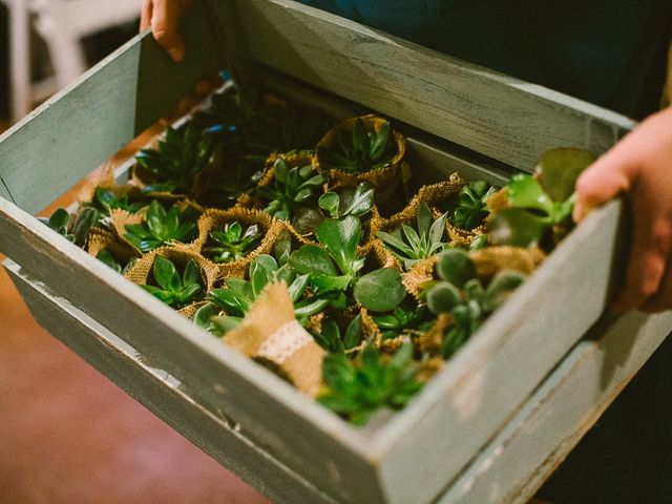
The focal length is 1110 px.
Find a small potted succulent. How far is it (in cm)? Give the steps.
Location: (362, 154)
Opposite edges: (316, 146), (400, 162)
Size in the image = sqrt((400 - 316)^2 + (162 - 146)^2) = 86 px
Real size: about 7.1 cm
Depth = focal length * real size / size in the image = 1110 * 7.1 / 86 = 91.6 cm
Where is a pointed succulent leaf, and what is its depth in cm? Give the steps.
Location: (340, 240)
Opposite edges: (336, 219), (348, 273)
Size in the image = sqrt((348 - 336)^2 + (273 - 219)^2) = 55 px
Real size: about 4.1 cm
Depth = focal length * real size / size in the image = 1110 * 4.1 / 55 = 82.7 cm
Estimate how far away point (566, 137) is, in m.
0.780
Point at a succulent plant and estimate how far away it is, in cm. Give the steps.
Location: (466, 296)
Opposite edges: (442, 354), (475, 269)
Size in the image = sqrt((475 - 442)^2 + (354 - 269)^2) = 91 px
Real size: about 5.8 cm
Depth = focal length * real size / size in the image = 1110 * 5.8 / 91 = 70.7 cm
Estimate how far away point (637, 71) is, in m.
0.815
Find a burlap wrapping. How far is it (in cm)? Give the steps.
Location: (279, 340)
Opposite edges: (252, 306), (318, 390)
Size in the image = sqrt((318 - 252)^2 + (390 - 306)^2) = 107 px
Real size: about 6.9 cm
Depth = focal length * real size / size in the image = 1110 * 6.9 / 107 = 71.6 cm
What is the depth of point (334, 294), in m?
0.821
